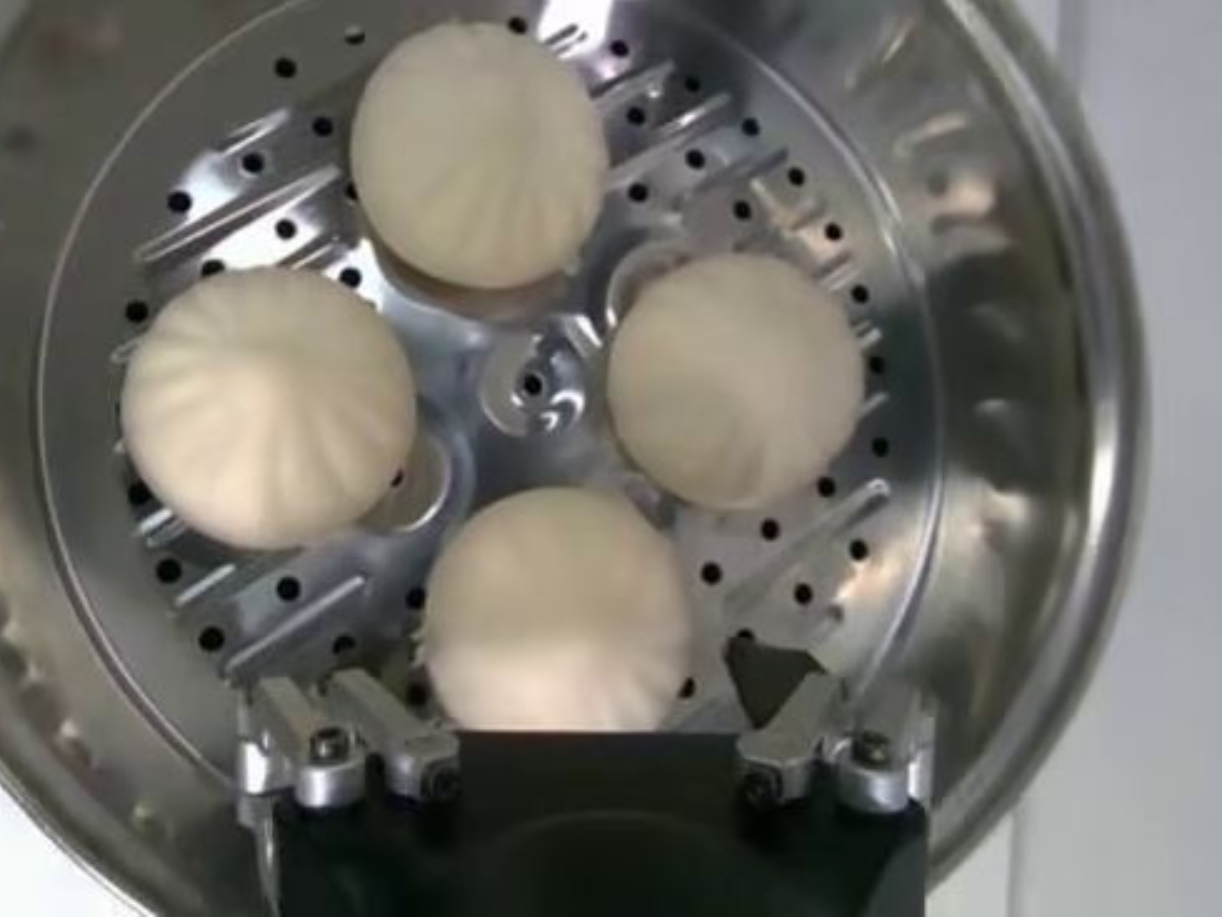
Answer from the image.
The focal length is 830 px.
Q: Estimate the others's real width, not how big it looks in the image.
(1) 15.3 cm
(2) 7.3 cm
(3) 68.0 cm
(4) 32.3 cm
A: 2
